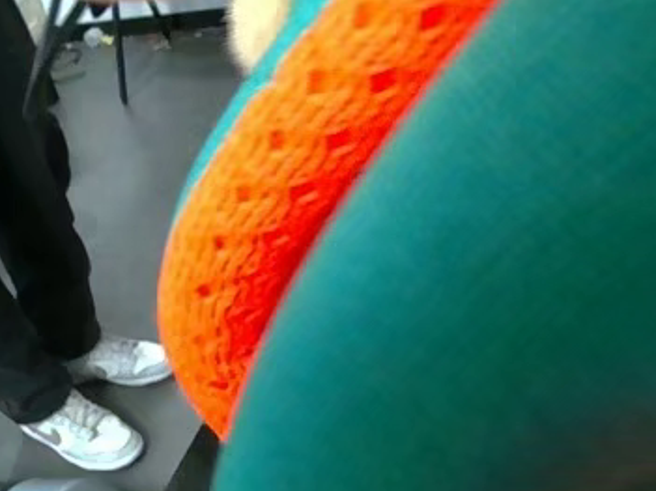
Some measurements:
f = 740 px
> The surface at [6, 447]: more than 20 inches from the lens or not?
yep
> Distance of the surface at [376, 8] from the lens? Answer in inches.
The surface at [376, 8] sits about 2.1 inches away.
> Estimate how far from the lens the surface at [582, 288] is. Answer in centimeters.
I'd estimate 4.9 centimeters.
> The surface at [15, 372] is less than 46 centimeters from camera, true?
nope
